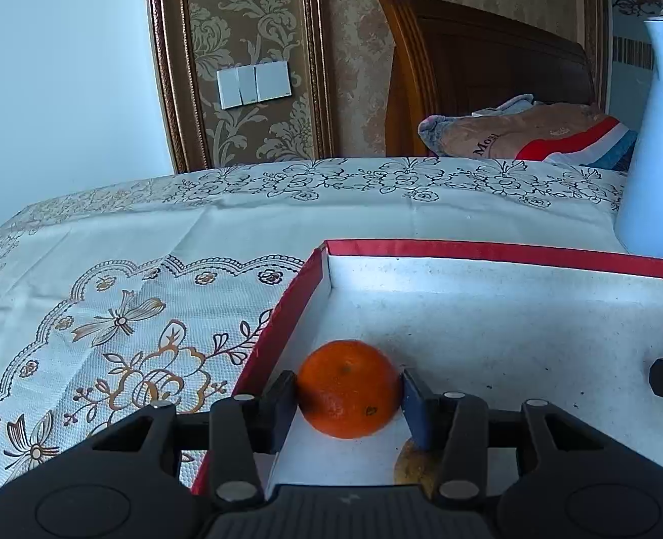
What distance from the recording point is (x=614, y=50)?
2.214 m

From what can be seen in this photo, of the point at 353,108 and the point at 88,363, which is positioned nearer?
the point at 88,363

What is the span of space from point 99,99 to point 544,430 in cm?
88.4

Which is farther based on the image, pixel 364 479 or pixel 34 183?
pixel 34 183

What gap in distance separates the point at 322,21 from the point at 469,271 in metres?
0.876

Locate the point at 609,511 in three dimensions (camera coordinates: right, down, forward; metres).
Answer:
(0.048, 0.041, 0.042)

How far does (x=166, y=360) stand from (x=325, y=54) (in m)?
0.894

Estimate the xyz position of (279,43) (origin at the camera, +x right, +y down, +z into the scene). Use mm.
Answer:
(-126, -531, 774)

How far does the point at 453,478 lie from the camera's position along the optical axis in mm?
62

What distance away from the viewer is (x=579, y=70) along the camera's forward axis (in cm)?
166.1

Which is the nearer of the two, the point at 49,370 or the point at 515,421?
the point at 515,421

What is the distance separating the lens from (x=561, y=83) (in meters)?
1.502

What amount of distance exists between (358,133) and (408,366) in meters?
0.992

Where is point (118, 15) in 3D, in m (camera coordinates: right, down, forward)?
(-0.446, -0.530, 0.560)

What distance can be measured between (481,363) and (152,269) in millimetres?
259

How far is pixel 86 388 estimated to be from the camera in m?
0.186

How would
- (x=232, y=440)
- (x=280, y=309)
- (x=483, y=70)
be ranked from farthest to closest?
1. (x=483, y=70)
2. (x=280, y=309)
3. (x=232, y=440)

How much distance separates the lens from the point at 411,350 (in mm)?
195

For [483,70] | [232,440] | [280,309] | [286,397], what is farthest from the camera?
[483,70]

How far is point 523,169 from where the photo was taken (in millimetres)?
439

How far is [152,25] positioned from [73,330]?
65.9 cm

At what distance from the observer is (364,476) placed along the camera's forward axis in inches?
5.42

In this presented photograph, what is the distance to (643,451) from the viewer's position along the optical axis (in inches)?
4.61
